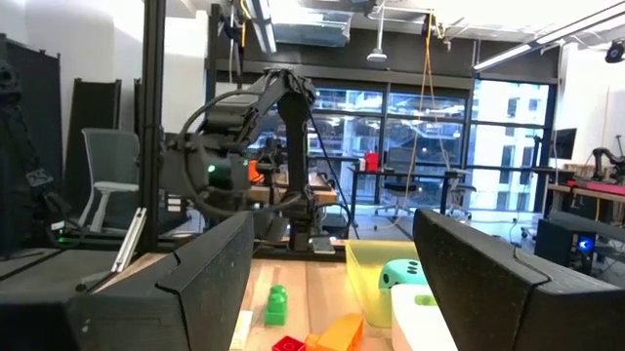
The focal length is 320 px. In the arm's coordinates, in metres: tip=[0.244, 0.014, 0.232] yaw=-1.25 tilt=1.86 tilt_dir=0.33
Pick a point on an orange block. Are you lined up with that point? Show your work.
Orange block: pixel (346, 327)
Where the gripper would land if lowered straight down: below the picture
Error right in the picture ~ 0.046 m
Error up in the picture ~ 0.320 m
Picture right, in the arm's axes = (cos(yaw), sin(yaw)) = (cos(-1.25), sin(-1.25)) = (0.315, -0.949)
Picture up, in the arm's axes = (-sin(yaw), cos(yaw)) = (0.949, 0.315)
Move = error right * picture right + error up * picture up = 0.046 * (0.315, -0.949) + 0.320 * (0.949, 0.315) = (0.318, 0.057) m
Goal = tip + move = (0.244, 0.014) + (0.318, 0.057) = (0.562, 0.071) m
Distance to move = sqrt(0.318**2 + 0.057**2) = 0.323 m
Lined up (within 0.02 m)? 0.323 >= 0.02, so no
